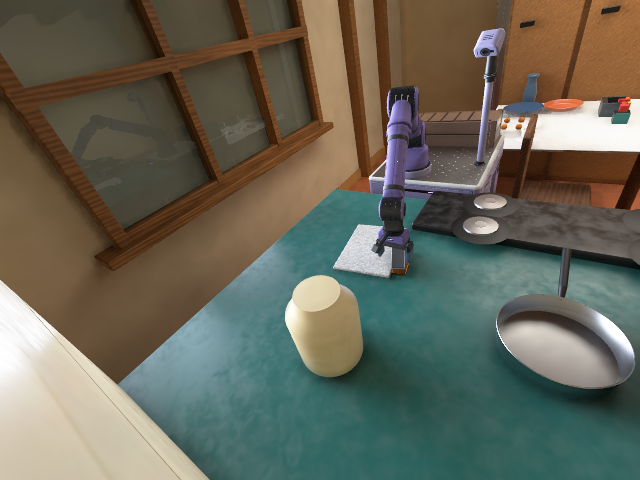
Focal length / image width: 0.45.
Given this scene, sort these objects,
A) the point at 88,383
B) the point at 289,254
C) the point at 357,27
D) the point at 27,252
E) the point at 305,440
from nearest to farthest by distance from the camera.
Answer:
the point at 88,383, the point at 305,440, the point at 289,254, the point at 27,252, the point at 357,27

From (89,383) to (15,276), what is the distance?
4.960ft

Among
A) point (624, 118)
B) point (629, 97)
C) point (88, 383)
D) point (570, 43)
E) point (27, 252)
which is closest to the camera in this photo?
point (88, 383)

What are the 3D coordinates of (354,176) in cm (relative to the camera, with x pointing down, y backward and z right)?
(-80.2, -376.4, 43.6)

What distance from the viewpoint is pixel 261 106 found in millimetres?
2291

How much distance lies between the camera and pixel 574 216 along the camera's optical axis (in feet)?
3.51

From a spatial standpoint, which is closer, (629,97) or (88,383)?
(88,383)

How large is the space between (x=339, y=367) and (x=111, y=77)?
1.67 meters

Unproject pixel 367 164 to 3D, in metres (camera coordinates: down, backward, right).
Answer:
(-0.956, -3.773, 0.601)

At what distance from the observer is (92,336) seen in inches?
66.94

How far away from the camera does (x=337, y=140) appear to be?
3334 mm

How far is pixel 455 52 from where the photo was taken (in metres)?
3.87

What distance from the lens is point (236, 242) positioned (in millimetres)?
2430

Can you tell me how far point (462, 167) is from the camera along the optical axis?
60.90 inches

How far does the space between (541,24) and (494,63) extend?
5.974 feet

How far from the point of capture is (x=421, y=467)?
0.61 metres

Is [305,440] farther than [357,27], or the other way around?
[357,27]

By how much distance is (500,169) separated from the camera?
124.71 inches

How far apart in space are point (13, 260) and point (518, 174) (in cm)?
270.0

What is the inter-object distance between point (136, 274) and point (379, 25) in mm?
3661

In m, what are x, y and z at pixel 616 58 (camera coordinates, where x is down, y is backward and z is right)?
(-1.384, -2.272, 2.260)

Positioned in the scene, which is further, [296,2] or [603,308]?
[296,2]

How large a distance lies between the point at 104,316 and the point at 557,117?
11.415 feet
